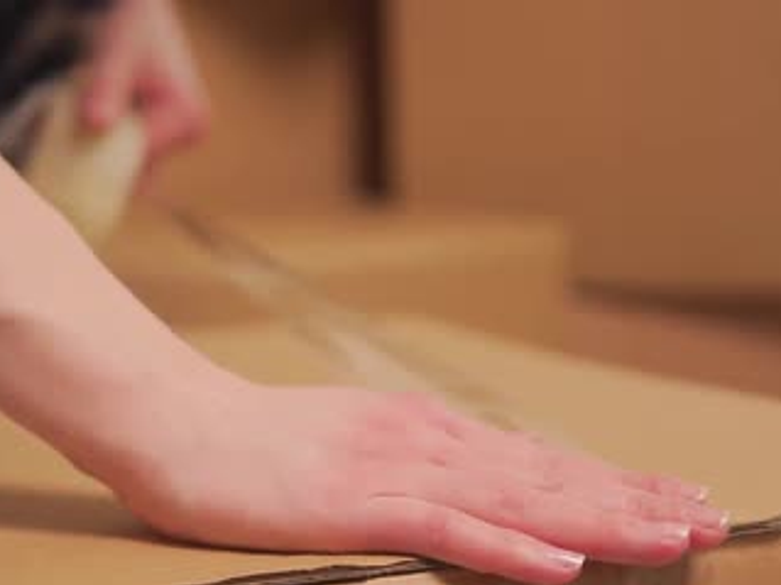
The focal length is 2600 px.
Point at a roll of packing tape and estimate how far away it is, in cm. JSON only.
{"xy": [86, 165], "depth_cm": 125.6}
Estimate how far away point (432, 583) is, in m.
0.829
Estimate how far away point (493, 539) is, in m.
0.828
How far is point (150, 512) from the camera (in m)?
0.867
